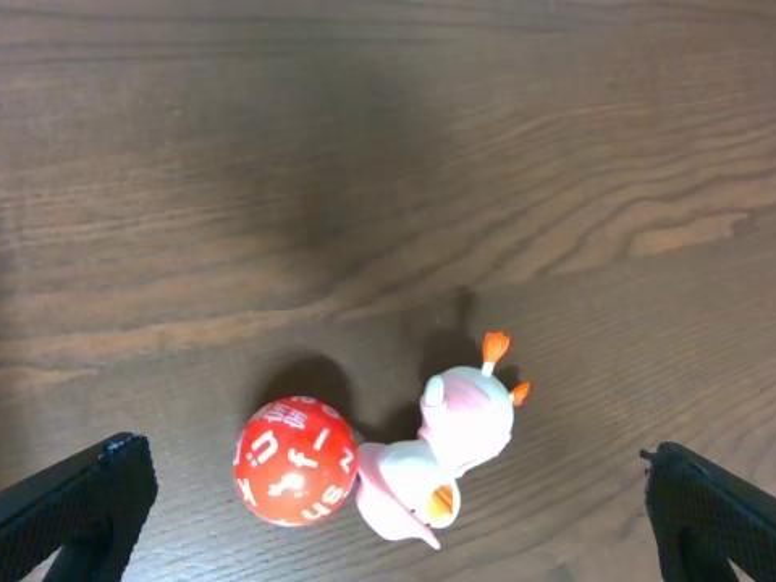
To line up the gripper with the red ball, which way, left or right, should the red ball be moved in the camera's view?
right
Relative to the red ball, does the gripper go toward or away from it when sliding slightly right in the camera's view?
away from
